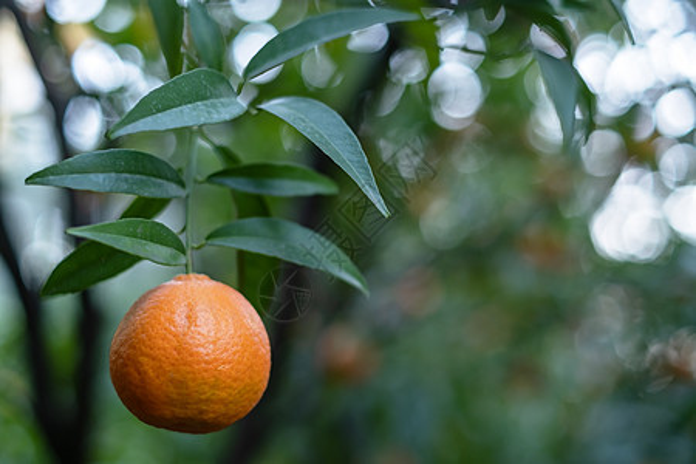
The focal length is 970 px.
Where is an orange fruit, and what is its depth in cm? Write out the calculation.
Pixel: (191, 356)
Endpoints: (113, 382), (265, 330)
Size in the image = √((265 − 113)² + (382 − 330)²) = 161 px
True size ≈ 6.2 cm
Depth = focal length × true size ÷ size in the image = 970 × 6.2 ÷ 161 = 37.4 cm
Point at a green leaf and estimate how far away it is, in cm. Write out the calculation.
Pixel: (319, 34)
Endpoints: (245, 68), (416, 14)
Size in the image = √((416 − 245)² + (68 − 14)²) = 179 px
True size ≈ 7.1 cm
Depth = focal length × true size ÷ size in the image = 970 × 7.1 ÷ 179 = 38.5 cm
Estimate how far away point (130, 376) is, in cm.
37.0
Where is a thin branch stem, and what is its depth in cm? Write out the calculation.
Pixel: (191, 195)
Endpoints: (187, 272), (192, 130)
Size in the image = √((192 − 187)² + (272 − 130)²) = 142 px
True size ≈ 6.1 cm
Depth = focal length × true size ÷ size in the image = 970 × 6.1 ÷ 142 = 41.7 cm
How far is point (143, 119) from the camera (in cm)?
33.0
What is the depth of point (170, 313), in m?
0.375
